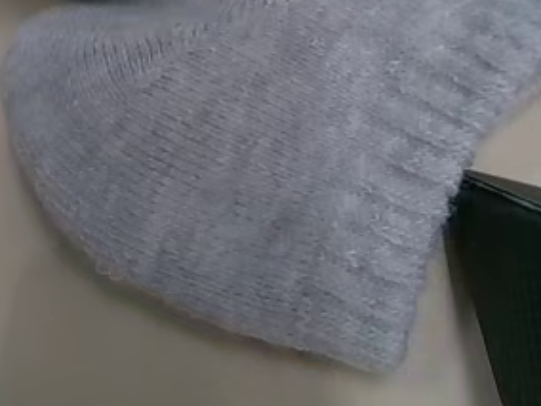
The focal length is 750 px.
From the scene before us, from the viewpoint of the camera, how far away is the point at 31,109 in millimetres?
108

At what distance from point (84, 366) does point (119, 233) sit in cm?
1.8

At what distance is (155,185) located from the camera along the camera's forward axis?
9.9 centimetres

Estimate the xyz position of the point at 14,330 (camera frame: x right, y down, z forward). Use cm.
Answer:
(-3.4, 1.7, 9.9)

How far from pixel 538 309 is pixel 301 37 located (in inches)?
1.72

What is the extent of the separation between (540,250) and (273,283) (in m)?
0.03

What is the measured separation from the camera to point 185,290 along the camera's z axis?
9.6 centimetres

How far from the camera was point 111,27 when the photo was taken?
10.8 centimetres

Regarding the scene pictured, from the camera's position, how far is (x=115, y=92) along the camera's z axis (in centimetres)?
10.3

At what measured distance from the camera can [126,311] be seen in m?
0.10

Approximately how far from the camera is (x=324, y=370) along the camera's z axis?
0.308 ft

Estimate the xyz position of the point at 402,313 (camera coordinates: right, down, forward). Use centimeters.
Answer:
(1.5, 1.2, 9.2)

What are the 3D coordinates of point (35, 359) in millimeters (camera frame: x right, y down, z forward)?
(-31, 21, 97)

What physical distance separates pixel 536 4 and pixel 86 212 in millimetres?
65

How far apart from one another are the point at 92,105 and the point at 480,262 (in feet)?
0.18

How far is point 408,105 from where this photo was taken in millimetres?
96

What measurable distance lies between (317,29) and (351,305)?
0.120 ft

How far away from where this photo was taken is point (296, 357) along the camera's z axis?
0.10 metres
